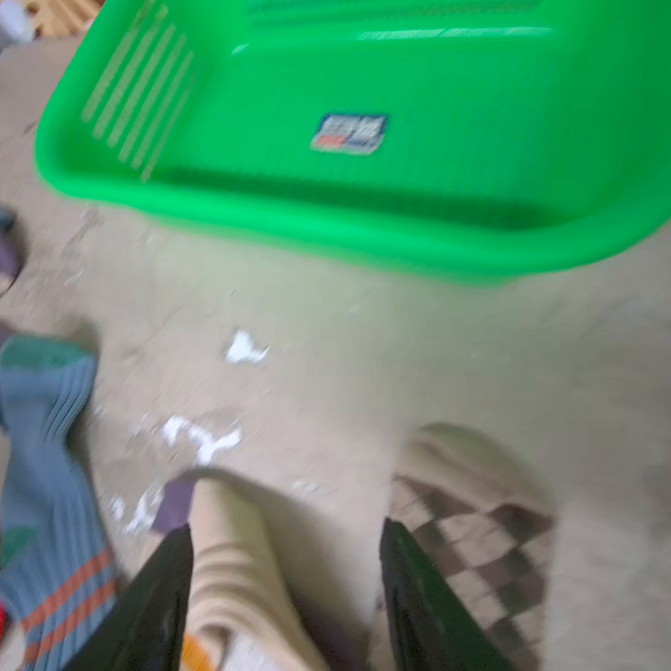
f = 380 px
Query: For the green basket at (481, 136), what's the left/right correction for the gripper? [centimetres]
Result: 13.8 cm right
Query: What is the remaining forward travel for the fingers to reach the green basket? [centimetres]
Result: 23.6 cm
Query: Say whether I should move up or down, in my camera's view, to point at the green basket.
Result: Up
